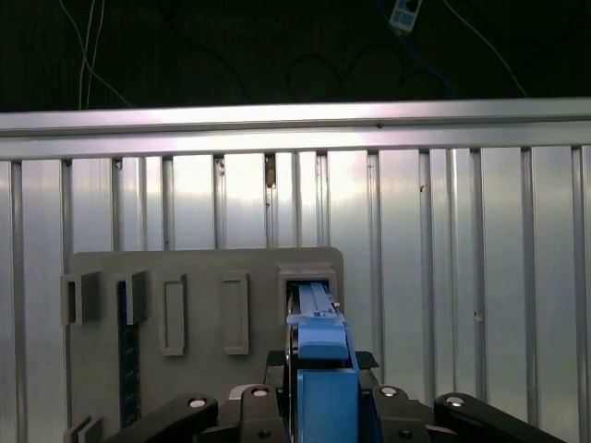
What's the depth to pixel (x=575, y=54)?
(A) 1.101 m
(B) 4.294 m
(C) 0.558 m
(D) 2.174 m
A

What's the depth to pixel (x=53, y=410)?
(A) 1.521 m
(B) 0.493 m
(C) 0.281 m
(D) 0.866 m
C

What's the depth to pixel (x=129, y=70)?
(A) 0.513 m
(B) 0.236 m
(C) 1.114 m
C

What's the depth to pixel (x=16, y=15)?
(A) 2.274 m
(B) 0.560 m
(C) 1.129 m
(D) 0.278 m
C

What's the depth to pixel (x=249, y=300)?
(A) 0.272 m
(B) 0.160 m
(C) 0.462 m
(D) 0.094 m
A

